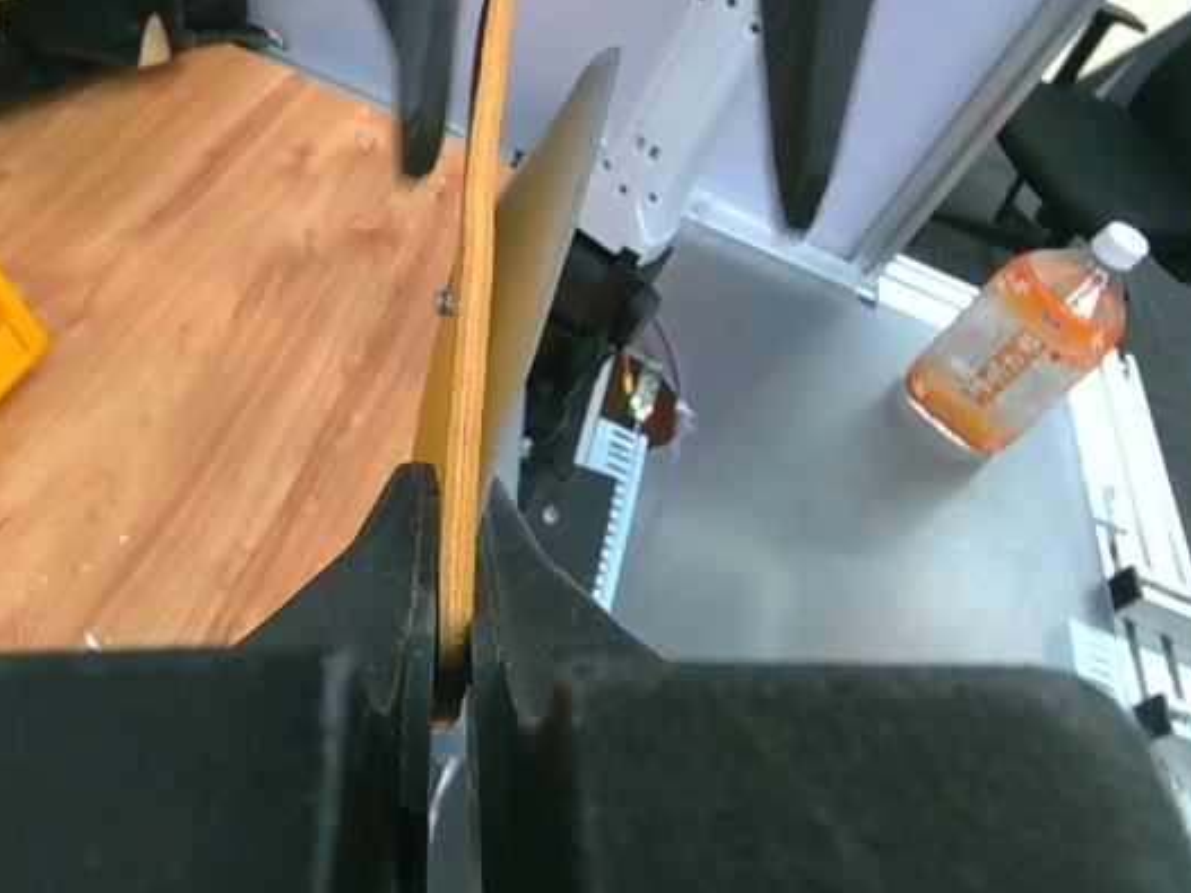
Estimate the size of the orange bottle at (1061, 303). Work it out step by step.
True size ≈ 20.0 cm
Endpoints: (938, 427), (1135, 230)
Apparent size = √((1135 - 938)² + (427 - 230)²) = 279 px
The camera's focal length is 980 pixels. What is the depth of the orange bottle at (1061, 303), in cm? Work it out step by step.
Distance = focal length × true size / apparent size = 980 × 20.0 / 279 = 70.3 cm
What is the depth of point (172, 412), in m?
0.612
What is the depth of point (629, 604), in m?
0.614
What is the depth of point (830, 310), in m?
0.874
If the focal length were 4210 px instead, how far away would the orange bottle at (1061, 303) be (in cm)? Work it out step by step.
Distance = focal length × true size / apparent size = 4210 × 20.0 / 279 = 301.8 cm
